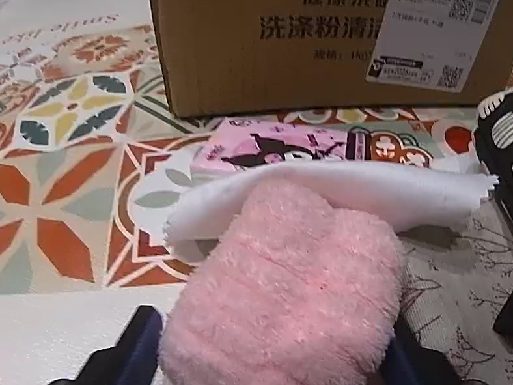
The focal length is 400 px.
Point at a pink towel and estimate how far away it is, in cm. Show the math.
Location: (277, 332)
Edges: (200, 266), (374, 369)
Size in the image = √((374 - 200)² + (369 - 266)²) = 202 px
True size ≈ 5.1 cm
Depth = focal length × true size / size in the image = 400 × 5.1 / 202 = 10.1 cm
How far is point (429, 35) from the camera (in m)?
0.21
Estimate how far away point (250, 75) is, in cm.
21.4
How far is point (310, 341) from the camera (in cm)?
9.0
